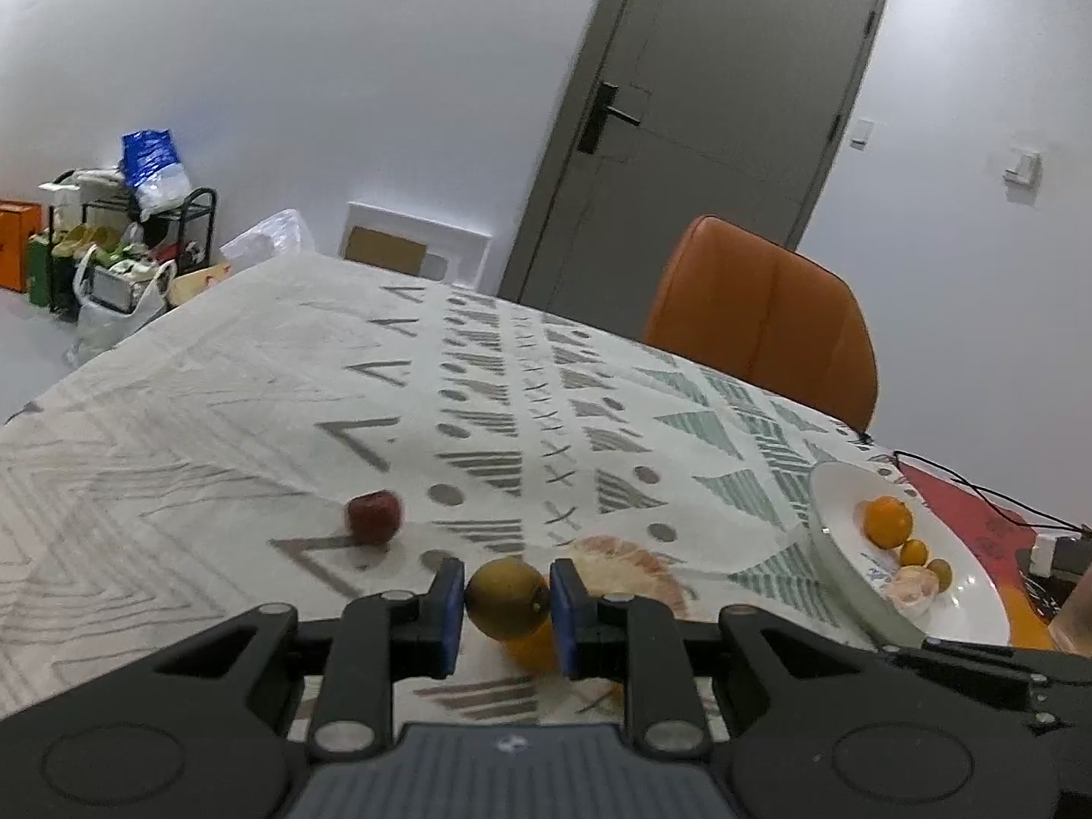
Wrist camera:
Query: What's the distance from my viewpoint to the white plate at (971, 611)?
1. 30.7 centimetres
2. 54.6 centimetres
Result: 1
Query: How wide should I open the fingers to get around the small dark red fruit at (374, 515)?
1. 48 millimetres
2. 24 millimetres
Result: 2
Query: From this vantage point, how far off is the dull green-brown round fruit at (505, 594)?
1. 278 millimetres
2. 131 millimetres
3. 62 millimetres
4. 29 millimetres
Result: 2
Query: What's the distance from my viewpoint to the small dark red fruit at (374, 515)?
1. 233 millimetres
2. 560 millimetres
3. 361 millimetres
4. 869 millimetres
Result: 1
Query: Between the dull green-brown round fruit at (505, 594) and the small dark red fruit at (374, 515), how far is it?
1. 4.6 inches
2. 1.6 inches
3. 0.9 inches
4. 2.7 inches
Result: 1
